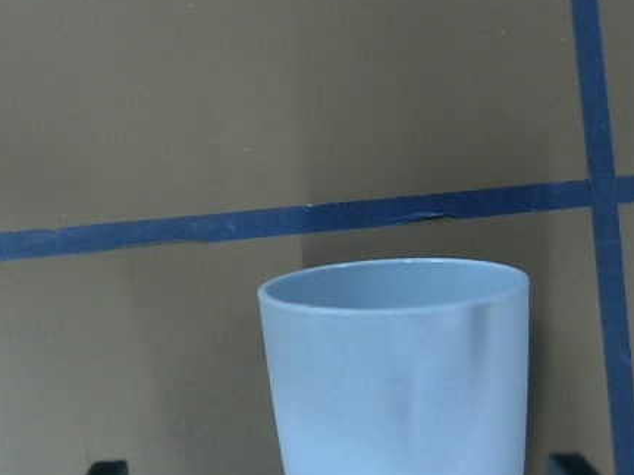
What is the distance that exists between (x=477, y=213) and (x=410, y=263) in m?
0.032

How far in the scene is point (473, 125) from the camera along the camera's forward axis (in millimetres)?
247

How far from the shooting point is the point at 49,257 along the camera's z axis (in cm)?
23.4

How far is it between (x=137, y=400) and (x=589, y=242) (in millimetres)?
172

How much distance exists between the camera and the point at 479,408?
18.4 cm

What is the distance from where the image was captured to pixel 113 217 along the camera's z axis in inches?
9.27

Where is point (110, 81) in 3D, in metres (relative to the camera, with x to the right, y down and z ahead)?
(-0.072, -0.055, 0.234)

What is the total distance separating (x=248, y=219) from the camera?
24.0cm

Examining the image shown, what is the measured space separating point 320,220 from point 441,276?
4.6 cm

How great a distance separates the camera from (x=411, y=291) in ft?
0.787

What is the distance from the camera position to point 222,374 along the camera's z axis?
24.1 cm

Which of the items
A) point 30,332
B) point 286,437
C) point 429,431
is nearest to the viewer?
point 429,431

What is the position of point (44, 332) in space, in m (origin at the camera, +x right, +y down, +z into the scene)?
(-0.095, 0.033, 0.234)

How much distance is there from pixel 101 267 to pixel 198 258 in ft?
0.111

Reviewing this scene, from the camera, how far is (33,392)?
0.770 feet

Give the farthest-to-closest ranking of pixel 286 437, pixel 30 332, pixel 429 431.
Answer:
pixel 30 332 > pixel 286 437 > pixel 429 431

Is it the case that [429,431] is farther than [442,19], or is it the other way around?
[442,19]

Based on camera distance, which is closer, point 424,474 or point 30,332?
point 424,474

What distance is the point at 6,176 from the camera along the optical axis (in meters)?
0.231

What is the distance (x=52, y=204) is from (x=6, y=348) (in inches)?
2.07

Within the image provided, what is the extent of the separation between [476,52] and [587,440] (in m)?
0.147

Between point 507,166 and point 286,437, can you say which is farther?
point 507,166

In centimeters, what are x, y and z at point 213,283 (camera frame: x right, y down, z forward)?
(-3.7, 1.6, 24.0)
